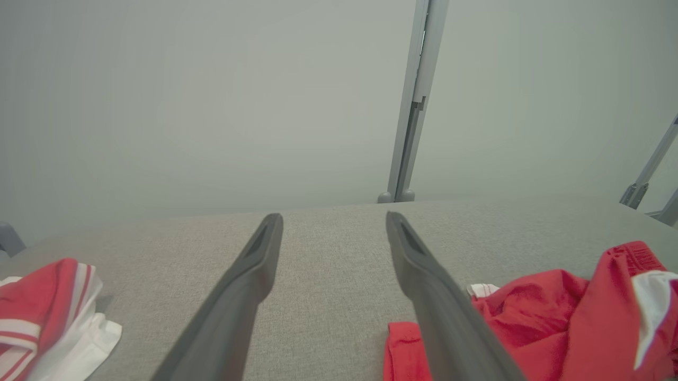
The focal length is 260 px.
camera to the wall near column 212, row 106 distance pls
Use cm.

approximately 55.3 centimetres

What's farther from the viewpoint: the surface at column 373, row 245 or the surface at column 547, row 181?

the surface at column 547, row 181

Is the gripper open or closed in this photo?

The gripper is open.

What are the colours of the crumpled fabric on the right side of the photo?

Red and white

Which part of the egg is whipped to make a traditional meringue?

The egg white

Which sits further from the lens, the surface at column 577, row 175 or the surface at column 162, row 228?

the surface at column 577, row 175

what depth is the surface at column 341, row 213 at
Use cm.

approximately 41.3 centimetres

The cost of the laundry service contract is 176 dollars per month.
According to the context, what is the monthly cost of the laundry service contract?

176 dollars

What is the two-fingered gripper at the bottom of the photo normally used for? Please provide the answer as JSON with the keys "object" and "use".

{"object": "two-fingered gripper", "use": "grasping and holding objects"}

